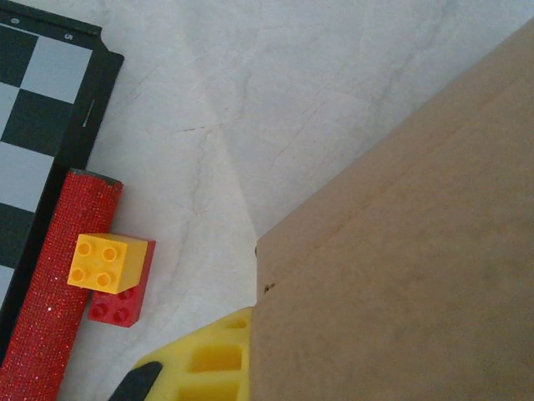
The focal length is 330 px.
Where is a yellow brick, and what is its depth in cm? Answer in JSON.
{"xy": [108, 261], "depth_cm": 19.7}
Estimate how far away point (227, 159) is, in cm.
26.6
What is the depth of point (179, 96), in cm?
26.9
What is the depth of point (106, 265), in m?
0.201
